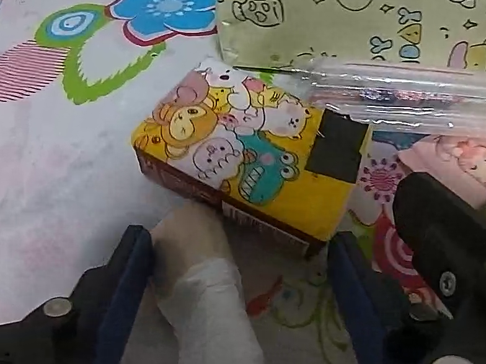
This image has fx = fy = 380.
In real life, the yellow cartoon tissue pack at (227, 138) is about 2.9 inches long.
